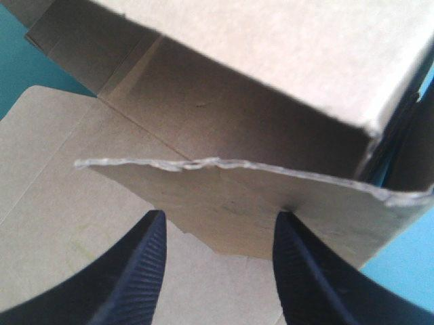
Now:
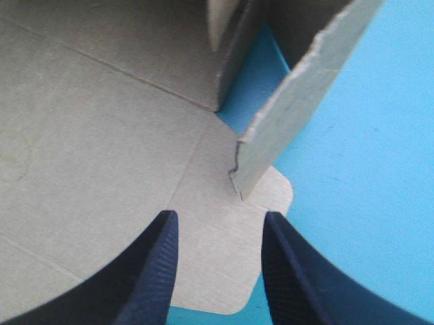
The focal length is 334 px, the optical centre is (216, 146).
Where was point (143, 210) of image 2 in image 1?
out of view
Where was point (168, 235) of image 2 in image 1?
on the gripper
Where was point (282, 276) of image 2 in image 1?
on the gripper
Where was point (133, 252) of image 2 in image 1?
on the gripper
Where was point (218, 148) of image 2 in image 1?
hidden
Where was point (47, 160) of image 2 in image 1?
hidden
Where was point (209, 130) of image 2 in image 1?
hidden
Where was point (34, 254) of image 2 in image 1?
out of view
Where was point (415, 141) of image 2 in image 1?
out of view
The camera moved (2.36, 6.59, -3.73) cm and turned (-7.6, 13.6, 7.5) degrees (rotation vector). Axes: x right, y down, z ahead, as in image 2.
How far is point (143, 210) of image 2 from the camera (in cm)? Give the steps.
Same point in image 1: out of view, so can't triangulate
Depth ~ 29.5 cm
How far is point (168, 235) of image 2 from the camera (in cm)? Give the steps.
Same point in image 1: it moves with the camera, so can't triangulate
Depth ~ 9.9 cm
